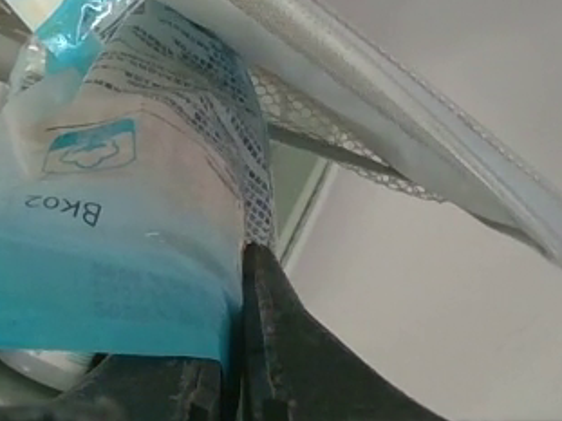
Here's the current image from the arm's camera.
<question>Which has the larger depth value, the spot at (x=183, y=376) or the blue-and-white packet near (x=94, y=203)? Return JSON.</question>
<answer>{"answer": "blue-and-white packet near (x=94, y=203)"}</answer>
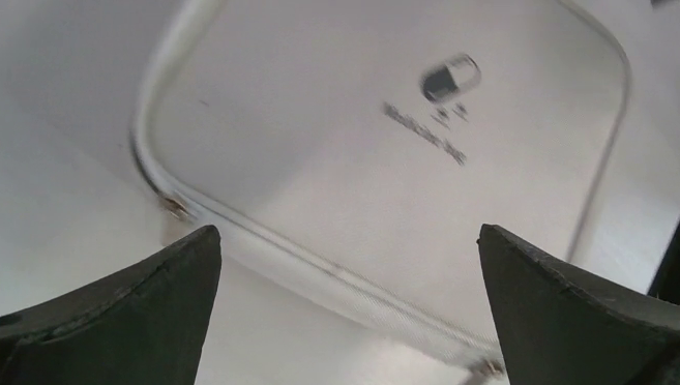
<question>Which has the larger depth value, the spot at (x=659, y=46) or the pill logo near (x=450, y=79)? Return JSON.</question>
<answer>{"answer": "spot at (x=659, y=46)"}</answer>
